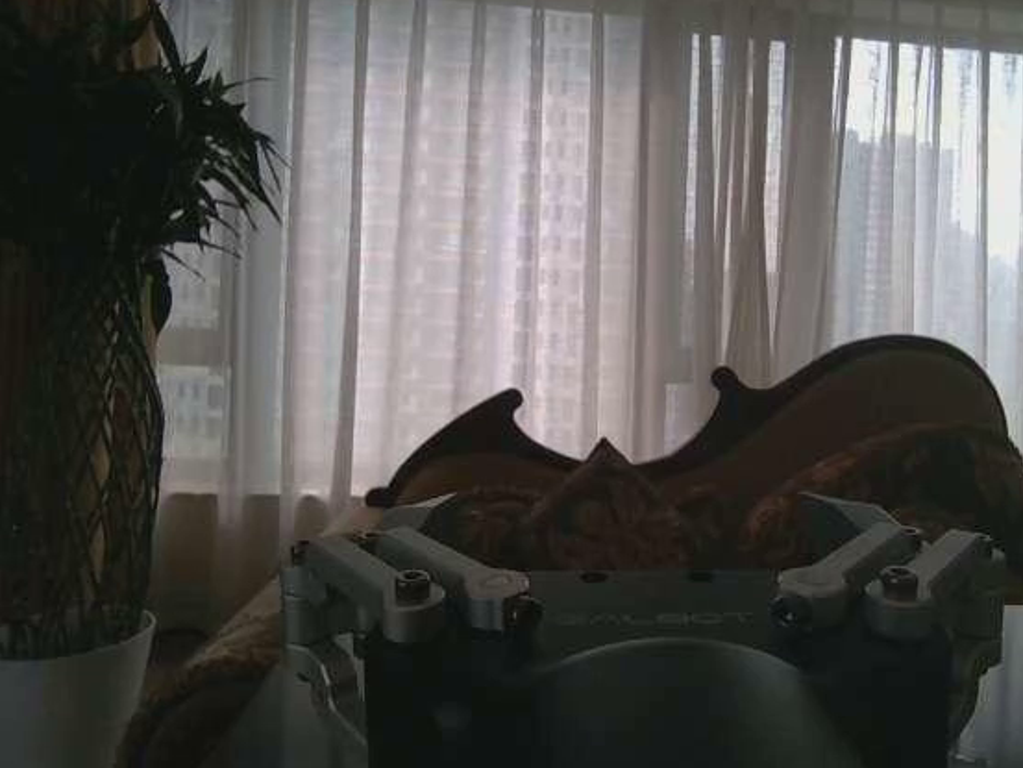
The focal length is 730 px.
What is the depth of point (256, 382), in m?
2.334
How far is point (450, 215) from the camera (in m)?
2.391
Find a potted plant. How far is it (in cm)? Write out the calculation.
Location: (128, 160)
Opposite edges: (137, 19), (137, 693)
Size in the image = 693 − 19 = 674 px
Real size ≈ 146.8 cm
Depth = focal length × real size / size in the image = 730 × 146.8 / 674 = 159.0 cm
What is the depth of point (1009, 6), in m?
2.614
